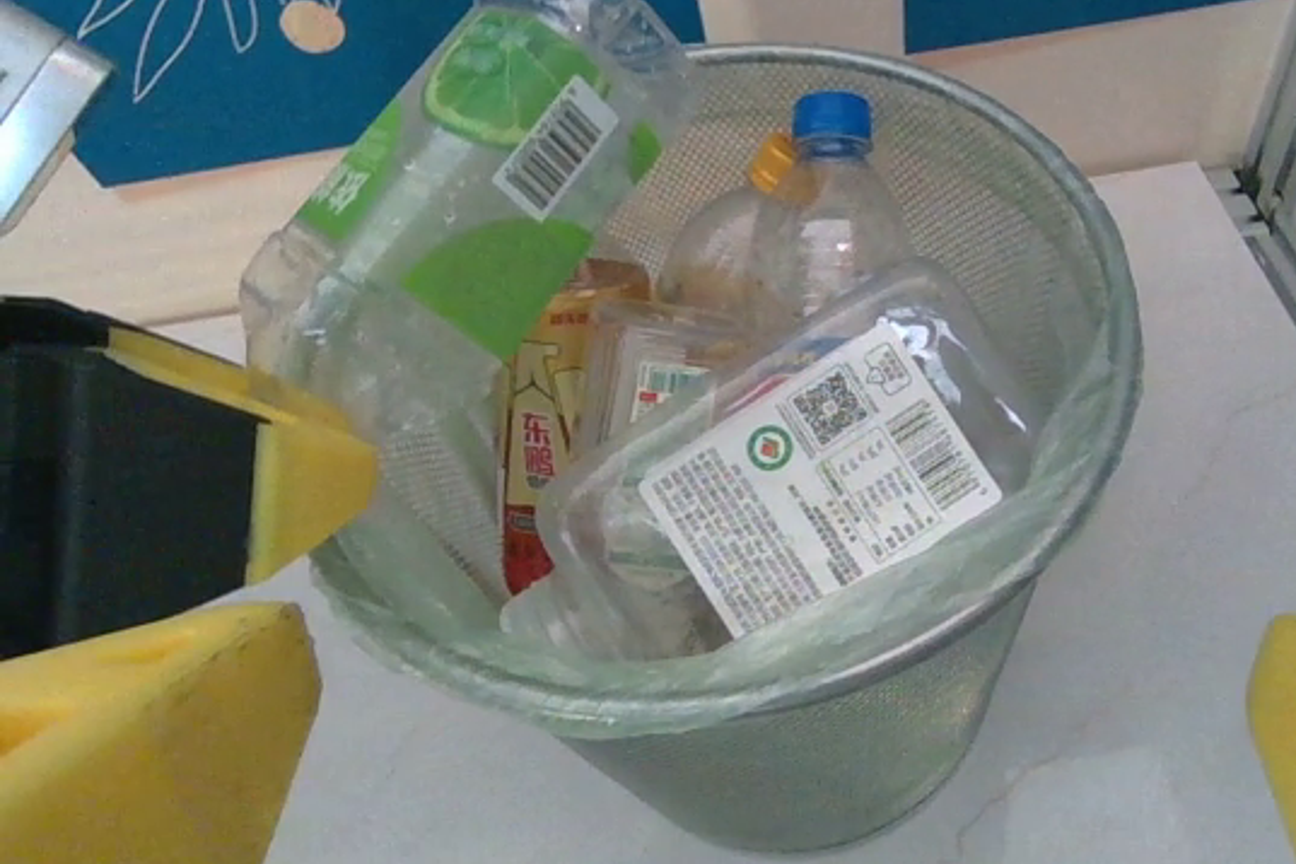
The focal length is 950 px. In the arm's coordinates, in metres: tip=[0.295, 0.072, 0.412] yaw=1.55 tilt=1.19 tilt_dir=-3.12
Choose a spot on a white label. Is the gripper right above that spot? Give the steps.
White label: pixel (845, 471)
Where the gripper would land: below the image
Error right in the image ≈ 0.003 m
Error up in the image ≈ 0.108 m
Image right, in the arm's axes = (cos(yaw), sin(yaw)) = (cos(1.55), sin(1.55)) = (0.021, 1.000)
Image up, in the arm's axes = (-sin(yaw), cos(yaw)) = (-1.000, 0.021)
Move = error right × image right + error up × image up = 0.003 × (0.021, 1.000) + 0.108 × (-1.000, 0.021) = (-0.108, 0.005) m
Target = tip + move = (0.295, 0.072) + (-0.108, 0.005) = (0.187, 0.077) m
Distance to move = √((-0.108)² + 0.005²) = 0.108 m
Lined up (within 0.02 m)? 0.108 ≥ 0.02, so no
